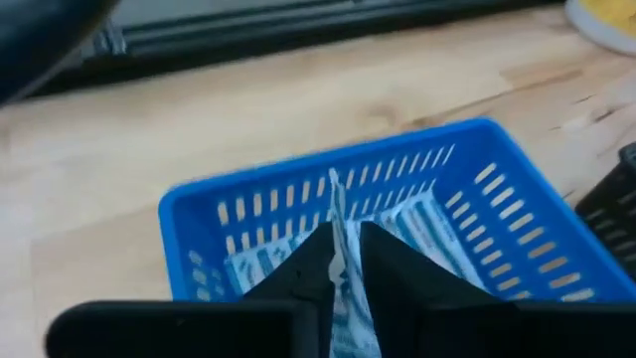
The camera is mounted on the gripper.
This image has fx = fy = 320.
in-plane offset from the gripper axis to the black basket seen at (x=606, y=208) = right by 152mm; down by 20mm
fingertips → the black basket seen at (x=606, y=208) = 168mm
